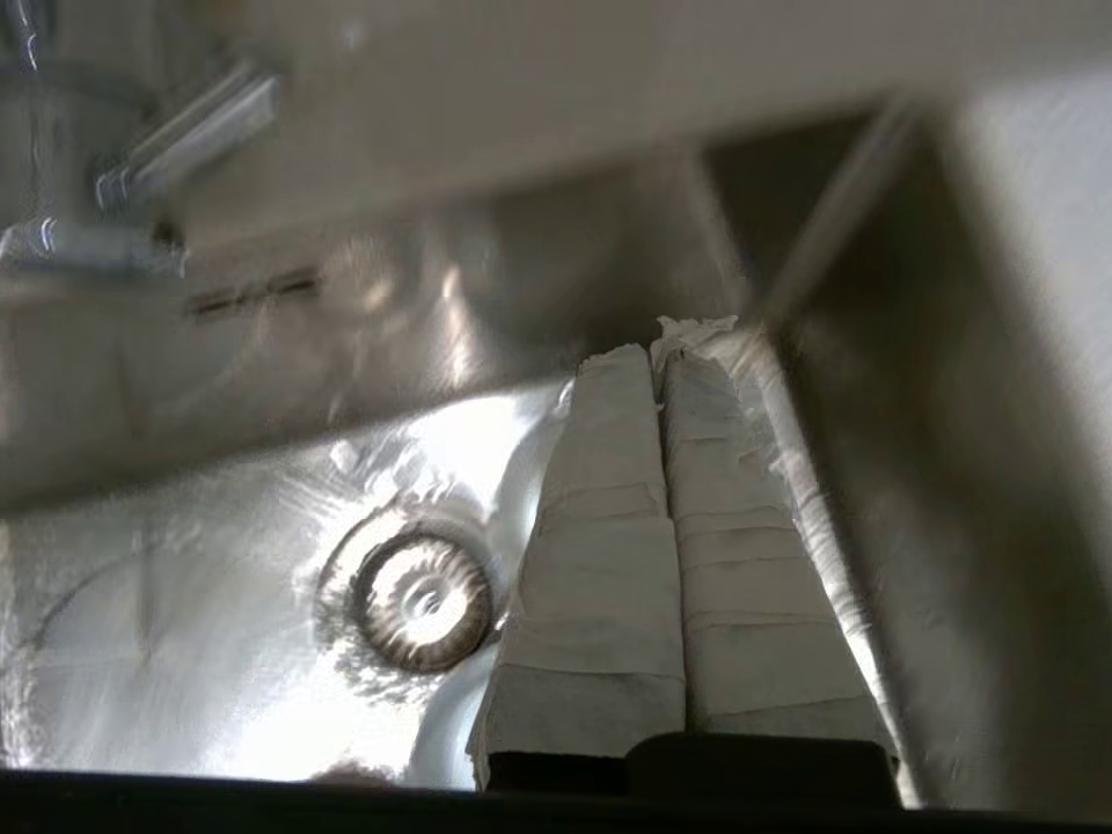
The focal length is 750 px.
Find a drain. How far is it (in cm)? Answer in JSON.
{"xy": [423, 594], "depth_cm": 42.3}
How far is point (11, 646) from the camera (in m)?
0.414
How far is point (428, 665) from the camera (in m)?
0.415
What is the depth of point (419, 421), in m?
0.440
